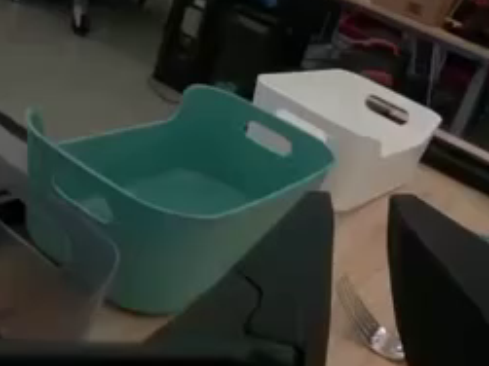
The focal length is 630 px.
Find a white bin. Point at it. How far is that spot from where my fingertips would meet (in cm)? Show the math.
Where the fingertips would meet: at (370, 229), depth ~ 11.0 cm
White bin: at (367, 154), depth ~ 55.4 cm
Ahead = object depth - fingertip depth = 55.4 - 11.0 = 44.4 cm
Right of the fingertips ~ 3.8 cm
Down from the fingertips ~ 1.2 cm
Distance = sqrt(ahead**2 + right**2 + down**2) = sqrt(44.4**2 + 3.8**2 + 1.2**2) = 44.6 cm
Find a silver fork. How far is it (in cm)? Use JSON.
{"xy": [378, 337], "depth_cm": 41.5}
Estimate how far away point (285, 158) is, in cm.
50.8
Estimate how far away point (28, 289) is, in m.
0.308
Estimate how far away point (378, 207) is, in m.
0.617
